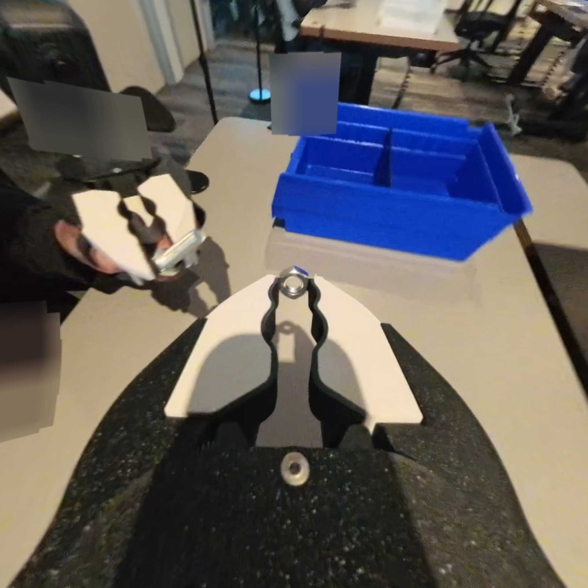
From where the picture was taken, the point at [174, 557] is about 3.8 centimetres away.
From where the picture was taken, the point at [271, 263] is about 34.7 centimetres away.
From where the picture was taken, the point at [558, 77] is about 291.9 centimetres away.
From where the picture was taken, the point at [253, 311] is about 9.7 centimetres away.
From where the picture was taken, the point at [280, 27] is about 151.3 centimetres away.
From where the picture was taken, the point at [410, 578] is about 3.7 centimetres away.
